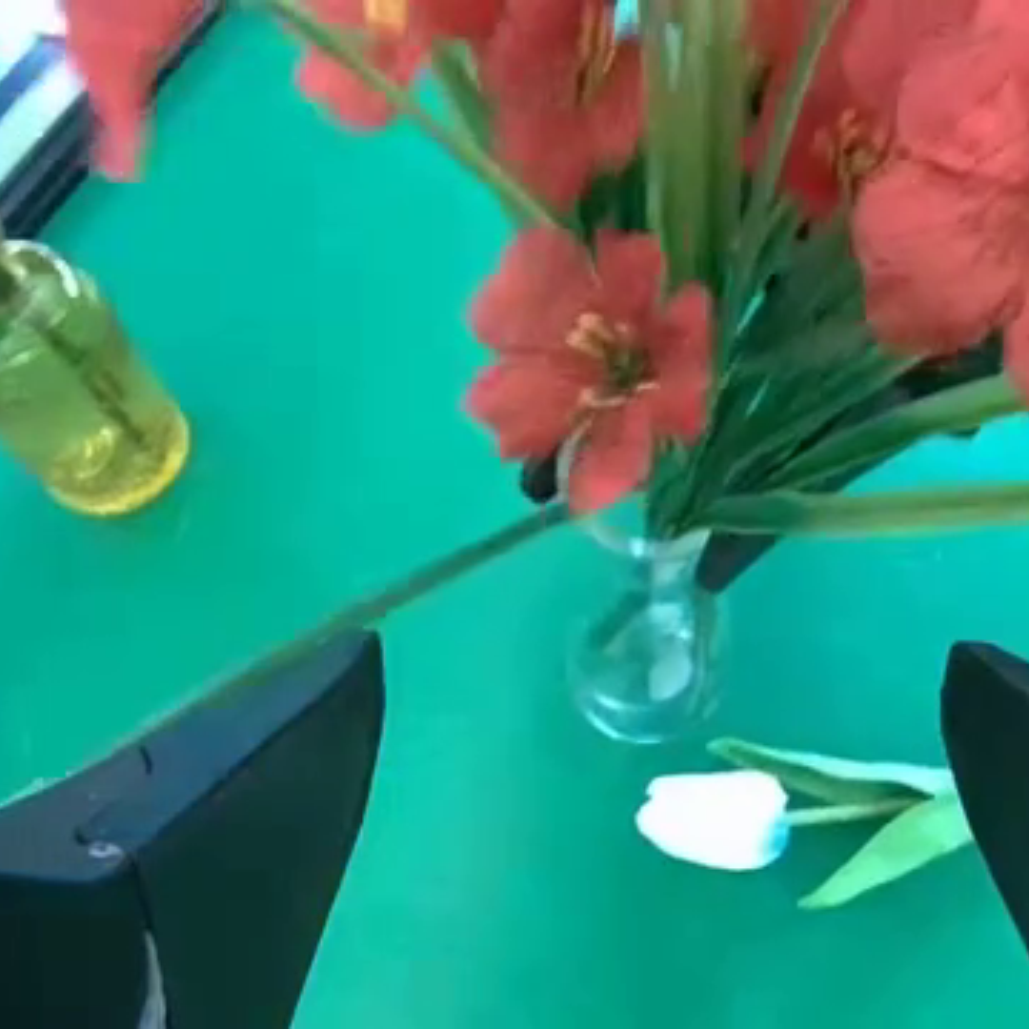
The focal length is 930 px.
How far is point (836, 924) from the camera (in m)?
0.31
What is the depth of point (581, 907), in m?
0.31
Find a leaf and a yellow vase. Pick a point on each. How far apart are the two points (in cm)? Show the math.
Leaf: at (836, 781), depth ≈ 31.9 cm
Yellow vase: at (27, 355), depth ≈ 31.9 cm
Difference across the image ≈ 31.6 cm
Depth difference = 31.9 − 31.9 = 0.0 cm
Distance = √(difference across the image² + depth difference²) = √(31.6² + 0.0²) = 31.6 cm
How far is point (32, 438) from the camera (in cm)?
34.5
